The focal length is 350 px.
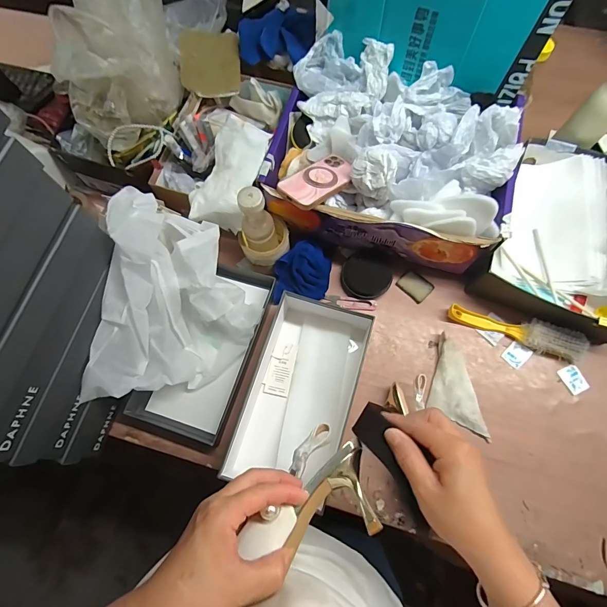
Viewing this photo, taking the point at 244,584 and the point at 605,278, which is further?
the point at 605,278

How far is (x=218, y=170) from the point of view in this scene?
615 millimetres

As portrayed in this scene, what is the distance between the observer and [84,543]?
1.222 meters

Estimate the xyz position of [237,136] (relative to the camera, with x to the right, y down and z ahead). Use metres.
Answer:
(-0.113, -0.284, 0.598)

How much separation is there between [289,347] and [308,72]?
1.630 feet

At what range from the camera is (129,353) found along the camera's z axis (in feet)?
1.744

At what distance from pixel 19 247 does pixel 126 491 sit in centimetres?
123.5

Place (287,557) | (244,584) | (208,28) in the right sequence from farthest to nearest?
(208,28)
(287,557)
(244,584)

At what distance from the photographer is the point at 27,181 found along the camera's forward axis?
0.350m

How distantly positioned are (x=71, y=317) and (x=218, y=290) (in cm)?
22.3

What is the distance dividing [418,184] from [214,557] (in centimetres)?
52.4

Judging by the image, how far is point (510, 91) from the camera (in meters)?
0.607

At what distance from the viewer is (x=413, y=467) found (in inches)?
11.94

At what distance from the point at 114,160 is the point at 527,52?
0.737 metres

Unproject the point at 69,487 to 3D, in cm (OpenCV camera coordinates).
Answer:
(-82.0, 64.7, 123.1)

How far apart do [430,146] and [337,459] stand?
1.578 ft

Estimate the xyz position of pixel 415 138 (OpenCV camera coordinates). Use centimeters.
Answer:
(18.1, -26.8, 56.9)

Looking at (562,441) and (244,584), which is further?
(562,441)

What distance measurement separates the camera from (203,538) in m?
0.258

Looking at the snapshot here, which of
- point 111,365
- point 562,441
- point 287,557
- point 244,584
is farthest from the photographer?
point 562,441

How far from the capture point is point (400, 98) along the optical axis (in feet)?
1.820

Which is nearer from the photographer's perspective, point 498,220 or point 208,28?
point 498,220

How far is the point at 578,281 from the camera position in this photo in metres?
0.633
